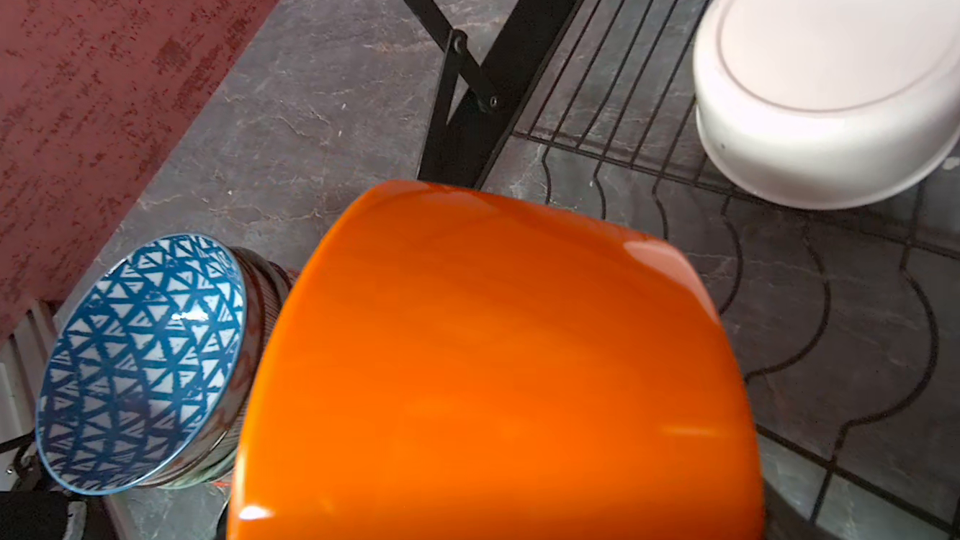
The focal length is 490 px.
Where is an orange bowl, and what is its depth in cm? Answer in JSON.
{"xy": [434, 522], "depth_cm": 6.5}
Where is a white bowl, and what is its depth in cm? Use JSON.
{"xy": [842, 54], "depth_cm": 18.6}
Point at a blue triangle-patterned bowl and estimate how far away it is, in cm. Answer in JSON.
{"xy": [146, 351], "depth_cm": 27.8}
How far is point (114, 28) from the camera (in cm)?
54.1
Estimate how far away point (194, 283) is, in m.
0.282
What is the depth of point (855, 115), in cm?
17.5
